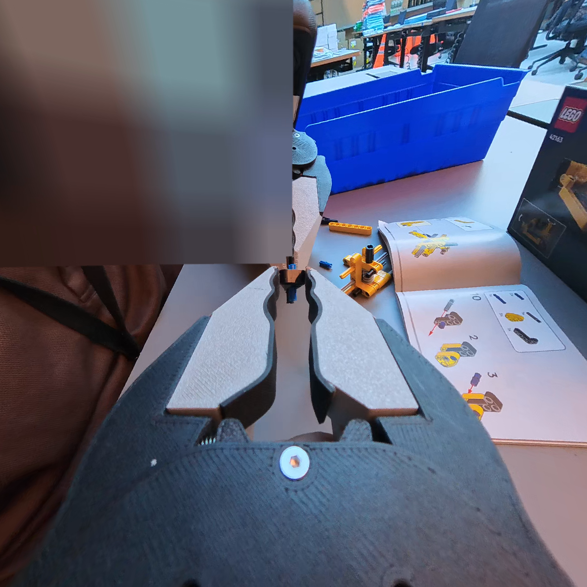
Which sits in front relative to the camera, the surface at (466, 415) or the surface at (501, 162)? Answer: The surface at (466, 415).
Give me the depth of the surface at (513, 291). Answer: 20 cm.
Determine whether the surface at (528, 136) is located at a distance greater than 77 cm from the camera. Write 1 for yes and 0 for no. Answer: 0
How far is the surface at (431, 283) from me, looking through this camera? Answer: 22 cm.
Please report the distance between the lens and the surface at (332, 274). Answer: 26 cm.
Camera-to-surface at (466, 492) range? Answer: 5 cm.
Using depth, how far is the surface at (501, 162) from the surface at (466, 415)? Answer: 46 cm.
